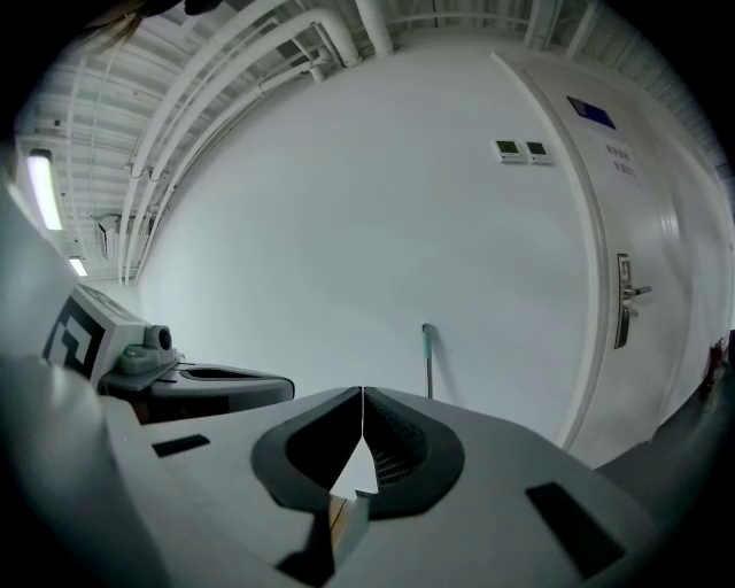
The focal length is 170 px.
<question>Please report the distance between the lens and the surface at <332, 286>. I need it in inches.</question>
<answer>21.9</answer>
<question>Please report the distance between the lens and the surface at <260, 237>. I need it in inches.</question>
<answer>25.2</answer>
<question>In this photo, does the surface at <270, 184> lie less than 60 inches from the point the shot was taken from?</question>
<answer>Yes</answer>
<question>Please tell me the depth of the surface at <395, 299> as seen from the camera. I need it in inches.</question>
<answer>19.7</answer>
